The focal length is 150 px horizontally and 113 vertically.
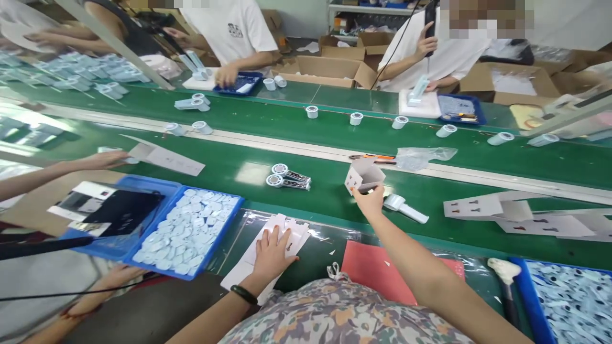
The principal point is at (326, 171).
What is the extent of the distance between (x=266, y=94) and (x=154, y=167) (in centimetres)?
77.4

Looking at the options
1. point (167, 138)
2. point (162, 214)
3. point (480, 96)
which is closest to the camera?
point (162, 214)

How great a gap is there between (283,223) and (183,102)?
971mm

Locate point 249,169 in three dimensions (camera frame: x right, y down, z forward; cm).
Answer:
(-36.4, -1.3, 71.9)

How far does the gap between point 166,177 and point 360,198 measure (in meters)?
0.896

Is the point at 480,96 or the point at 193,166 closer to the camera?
the point at 193,166

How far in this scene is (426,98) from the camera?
83.4 cm

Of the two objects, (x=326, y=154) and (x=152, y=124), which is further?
(x=152, y=124)

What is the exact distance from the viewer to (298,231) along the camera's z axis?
0.515 m

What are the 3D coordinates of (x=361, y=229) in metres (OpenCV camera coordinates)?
(0.123, 0.263, 0.525)

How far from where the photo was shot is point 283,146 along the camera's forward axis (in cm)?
68.3

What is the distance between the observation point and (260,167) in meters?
0.741

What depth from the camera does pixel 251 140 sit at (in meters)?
0.718

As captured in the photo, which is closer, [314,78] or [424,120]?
[424,120]

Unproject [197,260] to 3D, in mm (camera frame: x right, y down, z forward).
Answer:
(-399, 364, 468)

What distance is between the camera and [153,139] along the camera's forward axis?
2.163 ft

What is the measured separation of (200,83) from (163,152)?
748mm

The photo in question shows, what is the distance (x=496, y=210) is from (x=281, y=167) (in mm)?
667

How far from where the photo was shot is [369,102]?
1072mm

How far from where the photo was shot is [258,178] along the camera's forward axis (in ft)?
2.234

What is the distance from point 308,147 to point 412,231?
0.601 m

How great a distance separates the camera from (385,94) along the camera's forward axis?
97.3 cm

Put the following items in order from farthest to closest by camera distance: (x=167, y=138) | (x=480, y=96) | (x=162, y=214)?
(x=480, y=96)
(x=167, y=138)
(x=162, y=214)
